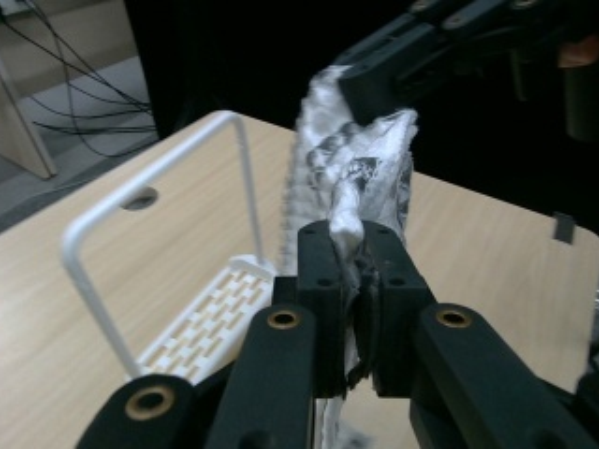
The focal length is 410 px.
Q: Report the depth value at the spot at (43,107). Use centimetres.
A: Approx. 200.0 centimeters.
Q: For the spot at (231,320) and the spot at (8,217), whose distance to the camera is larger?
A: The spot at (8,217).
Q: Judge whether the spot at (268,169) lies more than 20 centimeters away from the camera.
A: Yes.
Q: How far away from the viewer does the spot at (453,249) sit? Use centimetres.
A: Approx. 44.9 centimeters.
Q: How far back from the lens is the spot at (186,350)? Use centimetres.
A: Approx. 35.1 centimeters.
Q: How far is the spot at (231,320) away from the spot at (453,249)? Use centimetres.
A: Approx. 25.4 centimeters.
Q: depth of the spot at (72,320)
Use centimetres.
A: Approx. 39.1 centimeters.
